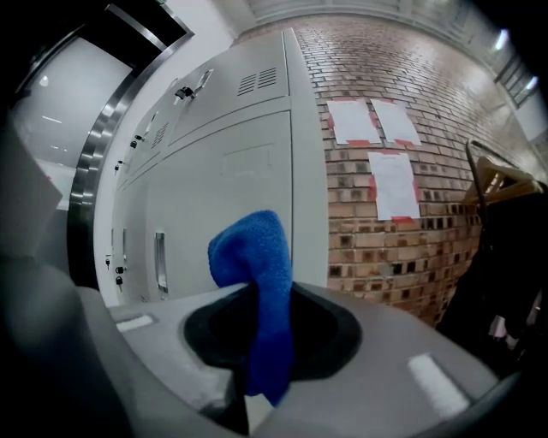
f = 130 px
(1) Between the blue cloth located at (x=256, y=257) and the spot at (x=290, y=153), how much farther out is the latter, in centimeters? Answer in JSON.
Solution: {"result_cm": 2.7}
(2) The spot at (x=175, y=283) is how far from the camera, in centimeters? Answer in JSON.
Solution: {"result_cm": 16.6}
(3) Please report how much more distance separates the camera from the spot at (x=311, y=264) than from the spot at (x=319, y=304). (Unit: centimeters) Answer in JSON.
Solution: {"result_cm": 4.7}
(4) What depth would a depth sensor at the camera report for the spot at (x=371, y=178), in centimeters? Answer in JSON.
Solution: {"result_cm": 46.7}
(5) When you look at this picture and think about how far things are from the camera, which would you say is nearer, the spot at (x=367, y=232) or the spot at (x=211, y=154)? Answer in JSON.
Solution: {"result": "spot at (x=211, y=154)"}
